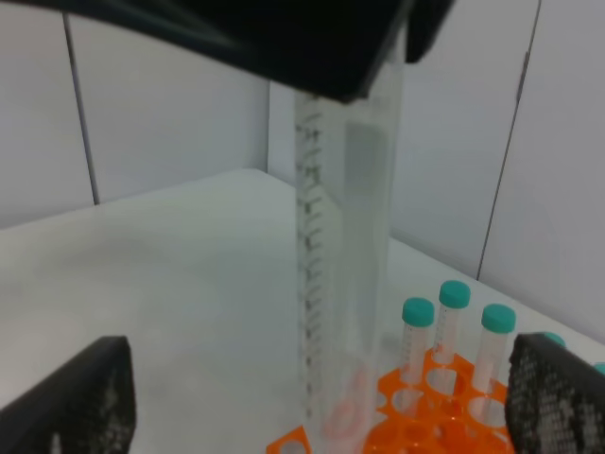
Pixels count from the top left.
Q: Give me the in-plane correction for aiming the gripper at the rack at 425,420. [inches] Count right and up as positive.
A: 3.2, -7.5
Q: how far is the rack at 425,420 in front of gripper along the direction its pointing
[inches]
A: 8.2
